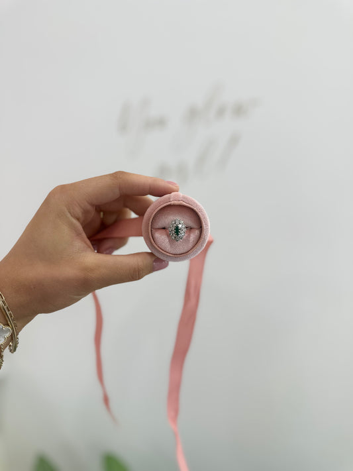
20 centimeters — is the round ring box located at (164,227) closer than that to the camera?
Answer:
nope
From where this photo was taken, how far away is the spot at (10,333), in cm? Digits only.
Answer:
43.0
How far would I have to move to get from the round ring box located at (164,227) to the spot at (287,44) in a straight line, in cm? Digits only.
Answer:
26.0
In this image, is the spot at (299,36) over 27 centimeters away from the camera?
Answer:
yep
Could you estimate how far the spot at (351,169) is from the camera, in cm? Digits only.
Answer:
55.6
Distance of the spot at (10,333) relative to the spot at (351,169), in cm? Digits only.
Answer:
35.9
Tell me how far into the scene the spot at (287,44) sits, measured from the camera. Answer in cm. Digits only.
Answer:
55.1
